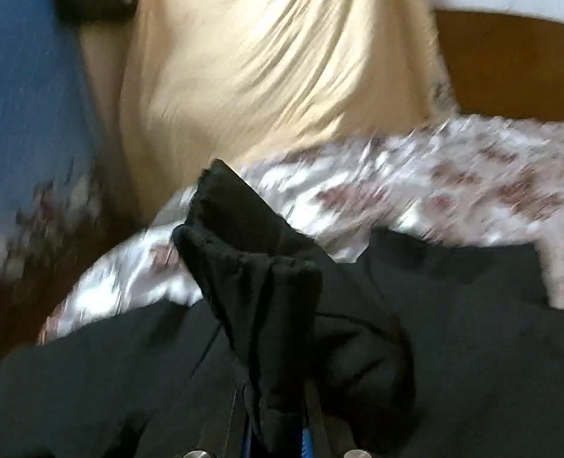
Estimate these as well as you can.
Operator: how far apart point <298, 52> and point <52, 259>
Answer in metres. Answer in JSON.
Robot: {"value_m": 0.992}
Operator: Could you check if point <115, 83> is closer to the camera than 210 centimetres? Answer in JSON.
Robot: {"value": true}
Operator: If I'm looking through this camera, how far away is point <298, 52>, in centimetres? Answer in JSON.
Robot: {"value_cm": 111.9}
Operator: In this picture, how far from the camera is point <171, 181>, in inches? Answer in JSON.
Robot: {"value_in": 48.0}
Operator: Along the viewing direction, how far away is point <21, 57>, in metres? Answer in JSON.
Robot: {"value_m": 0.760}
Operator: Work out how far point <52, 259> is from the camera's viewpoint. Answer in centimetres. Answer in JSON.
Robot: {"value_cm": 86.6}
